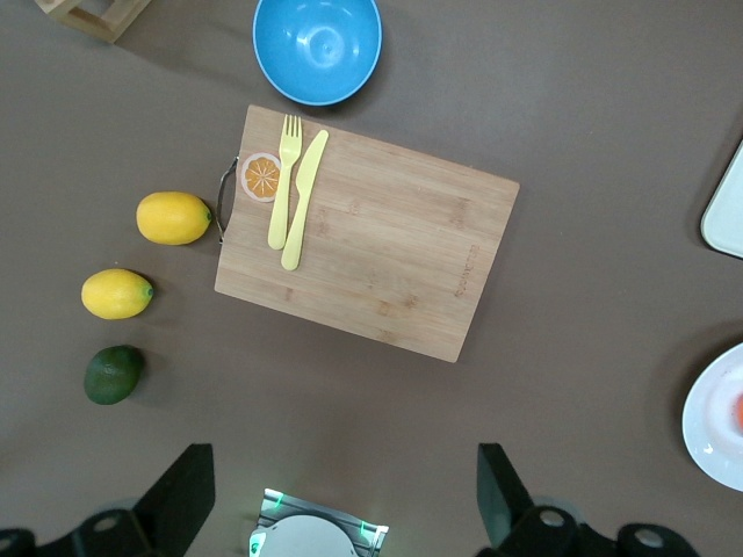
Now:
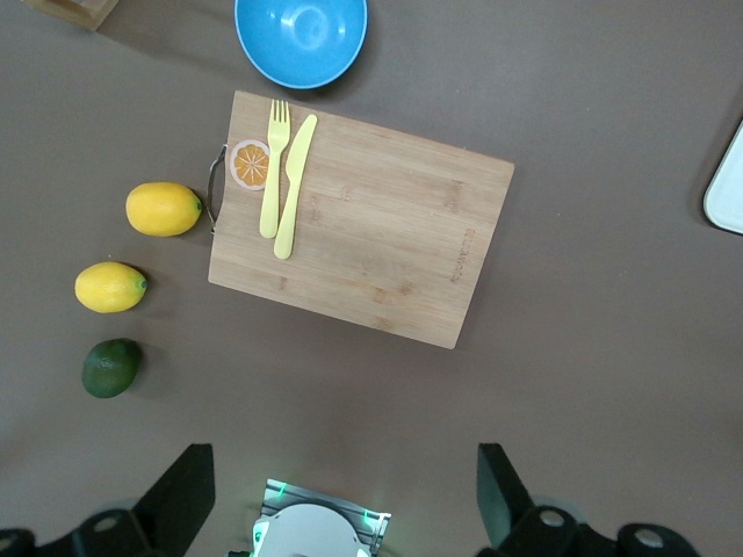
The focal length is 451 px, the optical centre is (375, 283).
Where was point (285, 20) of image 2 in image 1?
[300, 38]
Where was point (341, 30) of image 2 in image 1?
[355, 51]
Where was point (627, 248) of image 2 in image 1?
[627, 268]
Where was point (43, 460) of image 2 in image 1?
[39, 466]
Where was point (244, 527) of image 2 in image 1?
[240, 538]
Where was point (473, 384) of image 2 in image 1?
[473, 398]
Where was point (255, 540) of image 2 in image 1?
[252, 551]
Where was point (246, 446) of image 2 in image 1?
[246, 455]
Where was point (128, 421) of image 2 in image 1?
[127, 428]
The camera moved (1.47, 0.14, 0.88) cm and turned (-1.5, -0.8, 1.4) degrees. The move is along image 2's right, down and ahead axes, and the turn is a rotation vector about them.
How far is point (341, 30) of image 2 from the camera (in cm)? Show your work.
Same point in image 1: (355, 51)
Lens distortion: small
Corrected for the turn = (355, 51) rotated by (1.5, 0.8, -1.4) degrees = (355, 37)
Shift in x = 355 - 341 = 14 px
Pixels from centre = 355 - 375 = -20 px
Depth = (focal length * move right - pixels from centre * move ahead) / shift = (451 * 1.47 - (-20) * 0.88) / 14 = (662.97 - (-17.6)) / 14 = 680.57 / 14 = 48.6 cm
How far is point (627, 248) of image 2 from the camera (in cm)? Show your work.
Same point in image 1: (627, 268)
Lens distortion: small
Corrected for the turn = (627, 268) rotated by (1.5, 0.8, -1.4) degrees = (635, 250)
Shift in x = 635 - 627 = 8 px, too small to triangulate
Depth: about 53.2 cm
